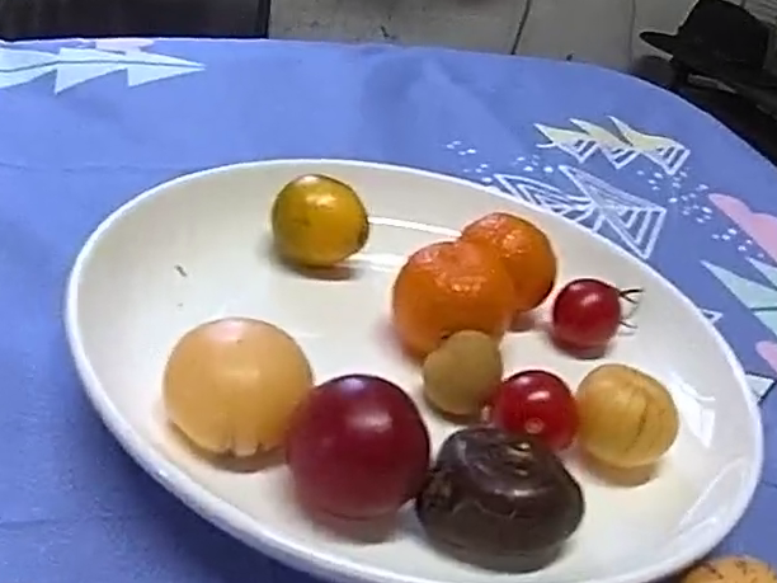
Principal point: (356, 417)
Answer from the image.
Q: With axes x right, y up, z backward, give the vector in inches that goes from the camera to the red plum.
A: (0.0, -0.7, -8.0)
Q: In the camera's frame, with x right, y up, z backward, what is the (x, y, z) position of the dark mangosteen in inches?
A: (1.5, -1.4, -8.2)
